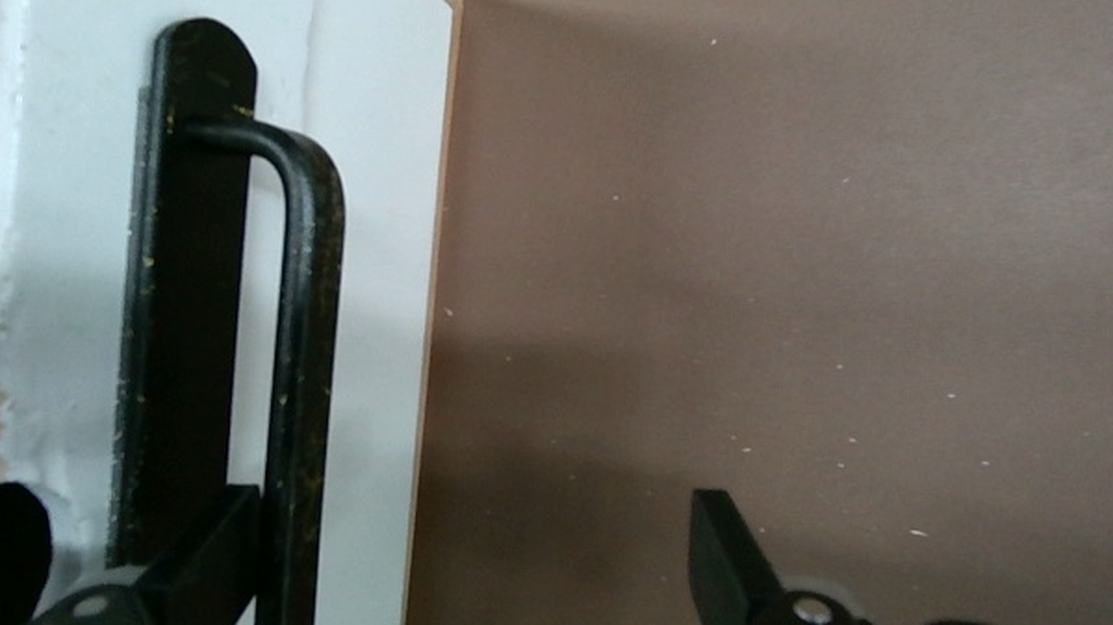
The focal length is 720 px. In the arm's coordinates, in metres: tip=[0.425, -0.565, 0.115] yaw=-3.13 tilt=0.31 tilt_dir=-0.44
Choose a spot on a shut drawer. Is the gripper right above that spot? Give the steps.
Shut drawer: at (167, 84)
Going straight down, the gripper lands at: (587, 428)
Offset right in the picture ≈ -0.048 m
Offset up in the picture ≈ 0.097 m
Picture right, in the arm's axes = (cos(yaw), sin(yaw)) = (cos(-3.13), sin(-3.13)) = (-1.000, -0.012)
Picture up, in the arm's axes = (-sin(yaw), cos(yaw)) = (0.012, -1.000)
Move = offset right × picture right + offset up × picture up = -0.048 × (-1.000, -0.012) + 0.097 × (0.012, -1.000) = (0.049, -0.096) m
Target = tip + move = (0.425, -0.565) + (0.049, -0.096) = (0.474, -0.661) m
Length of the move = √(0.049² + (-0.096)²) = 0.108 m
Lined up (within 0.02 m)? 0.108 ≥ 0.02, so no
